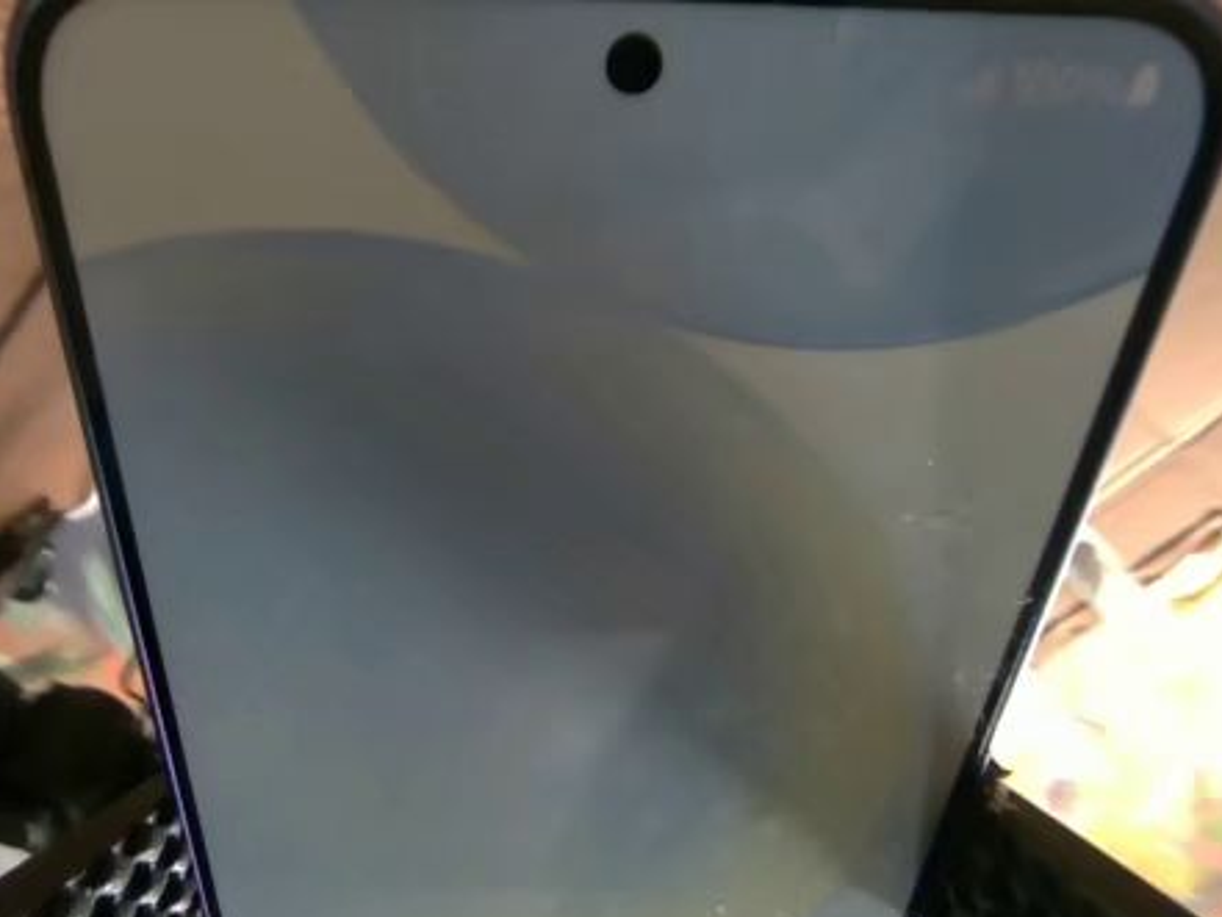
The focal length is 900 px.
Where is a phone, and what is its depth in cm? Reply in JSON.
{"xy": [613, 314], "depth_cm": 6.5}
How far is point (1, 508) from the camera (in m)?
0.56
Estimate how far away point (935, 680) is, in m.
0.08
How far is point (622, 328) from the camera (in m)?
0.07
